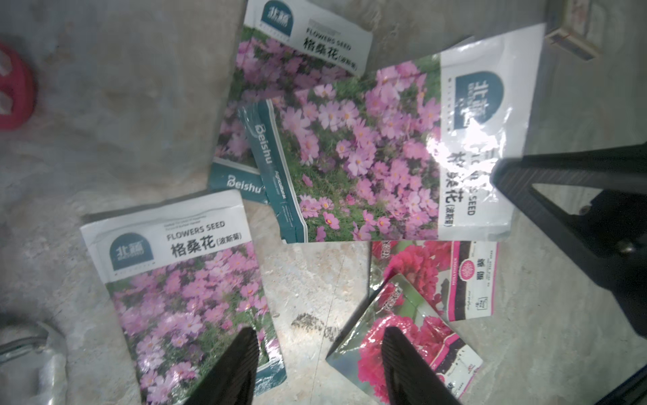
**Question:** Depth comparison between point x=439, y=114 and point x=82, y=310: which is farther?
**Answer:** point x=82, y=310

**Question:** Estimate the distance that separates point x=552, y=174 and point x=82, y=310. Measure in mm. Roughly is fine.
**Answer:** 323 mm

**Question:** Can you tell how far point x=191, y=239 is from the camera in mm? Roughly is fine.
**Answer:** 185 mm

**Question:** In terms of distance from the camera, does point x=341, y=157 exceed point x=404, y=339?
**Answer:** yes

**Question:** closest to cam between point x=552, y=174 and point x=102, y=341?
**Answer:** point x=552, y=174

